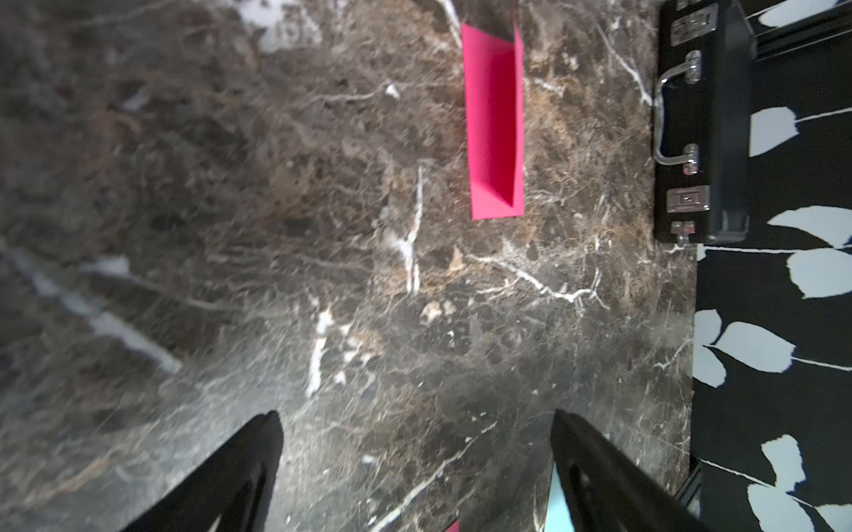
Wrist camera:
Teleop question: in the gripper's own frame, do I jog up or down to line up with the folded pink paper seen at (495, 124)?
Up.
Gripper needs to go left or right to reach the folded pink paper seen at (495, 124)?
Right.
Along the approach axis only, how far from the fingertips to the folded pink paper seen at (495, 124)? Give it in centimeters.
~17cm.
